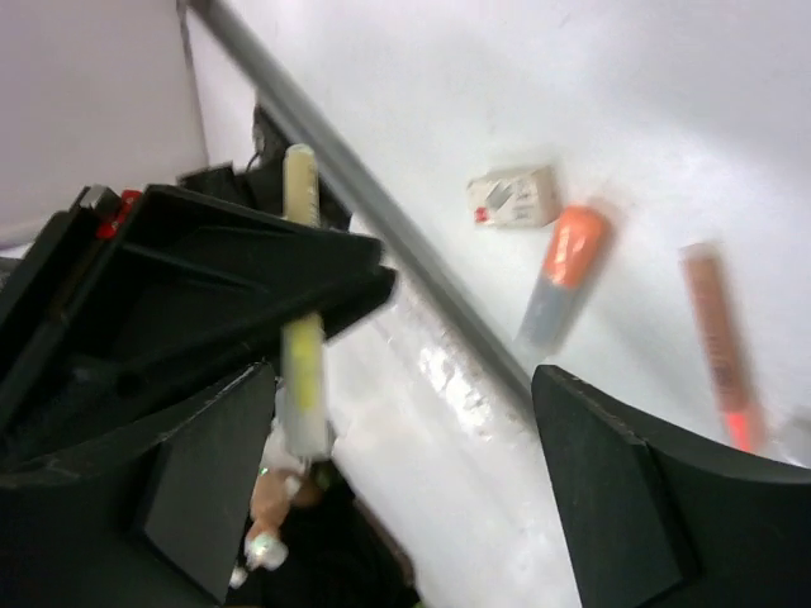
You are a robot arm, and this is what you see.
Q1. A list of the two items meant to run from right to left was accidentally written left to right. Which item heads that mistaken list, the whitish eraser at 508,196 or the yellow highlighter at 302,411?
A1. the yellow highlighter

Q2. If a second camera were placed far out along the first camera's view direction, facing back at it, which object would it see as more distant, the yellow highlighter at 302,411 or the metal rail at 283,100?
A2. the yellow highlighter

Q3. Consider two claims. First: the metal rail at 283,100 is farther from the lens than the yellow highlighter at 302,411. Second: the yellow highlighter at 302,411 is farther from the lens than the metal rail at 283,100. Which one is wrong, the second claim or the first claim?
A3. the second claim

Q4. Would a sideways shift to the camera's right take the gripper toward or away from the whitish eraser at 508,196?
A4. toward

